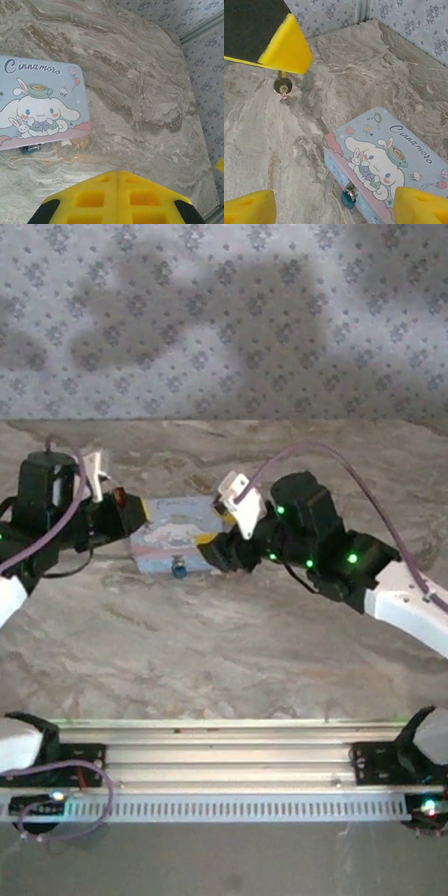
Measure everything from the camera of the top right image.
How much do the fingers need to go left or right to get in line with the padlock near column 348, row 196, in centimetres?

right 2.4

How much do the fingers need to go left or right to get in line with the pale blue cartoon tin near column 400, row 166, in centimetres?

right 9.7

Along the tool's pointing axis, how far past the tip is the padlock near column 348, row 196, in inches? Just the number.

7.2

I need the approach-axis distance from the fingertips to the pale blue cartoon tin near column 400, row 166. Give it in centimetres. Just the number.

18.7

